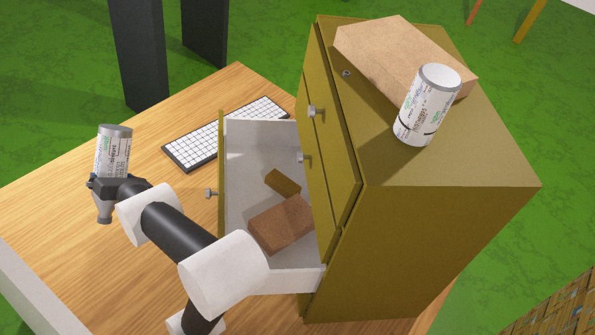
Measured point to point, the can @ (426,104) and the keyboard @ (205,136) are 86.2cm apart.
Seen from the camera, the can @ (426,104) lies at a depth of 61.6cm.
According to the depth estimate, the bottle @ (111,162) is 85.2cm from the camera.
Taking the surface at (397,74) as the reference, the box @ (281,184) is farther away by 31.5cm.
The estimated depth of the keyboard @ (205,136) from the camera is 133.2cm.
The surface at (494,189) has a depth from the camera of 65.9cm.
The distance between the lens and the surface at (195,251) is 55.1cm.
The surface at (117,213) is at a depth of 72.2cm.
